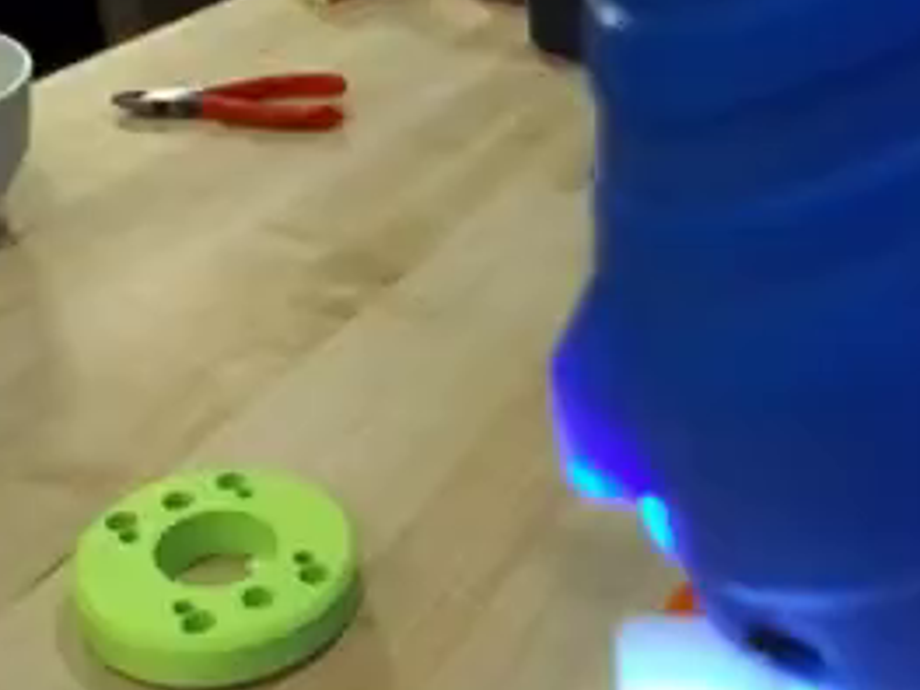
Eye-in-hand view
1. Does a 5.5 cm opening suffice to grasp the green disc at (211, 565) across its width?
no
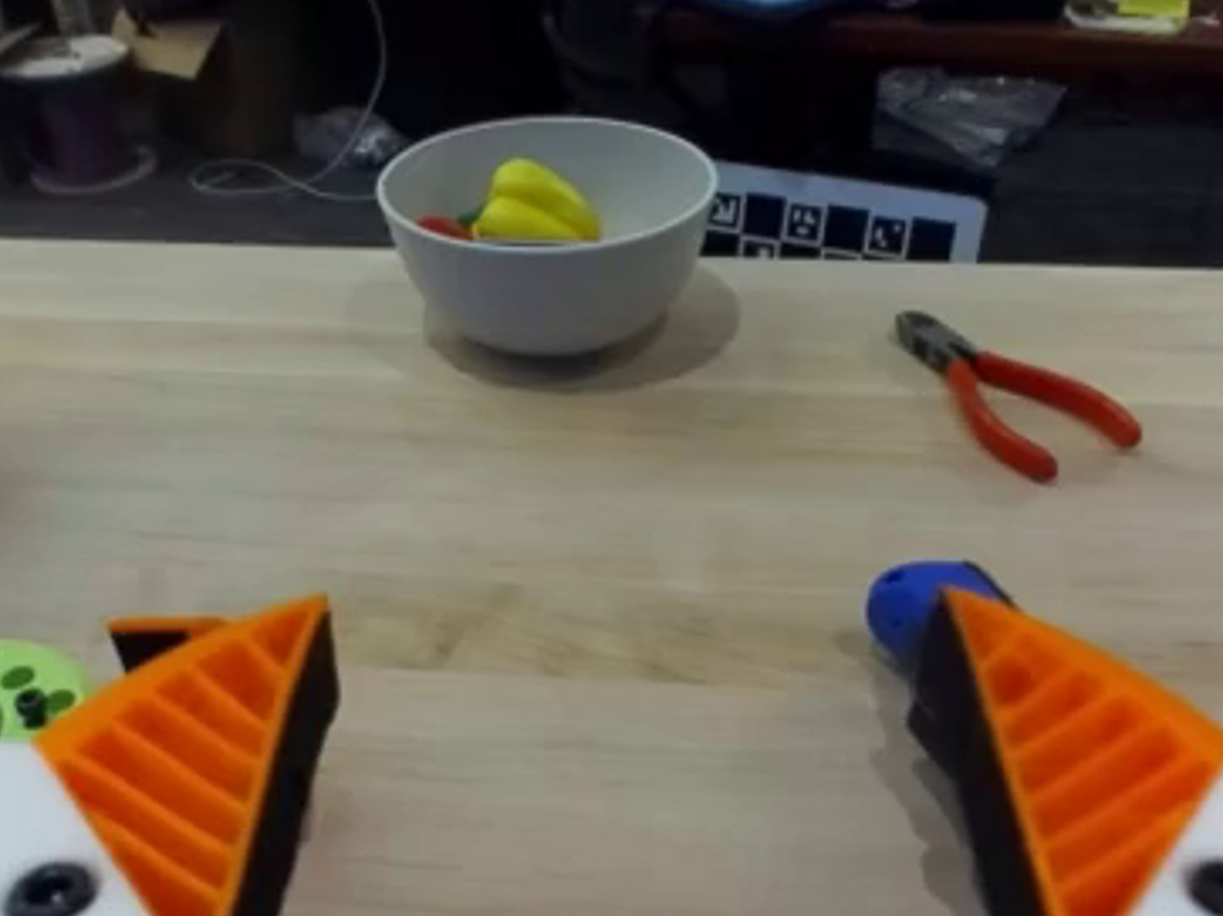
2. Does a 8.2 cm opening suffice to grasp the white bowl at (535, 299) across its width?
no
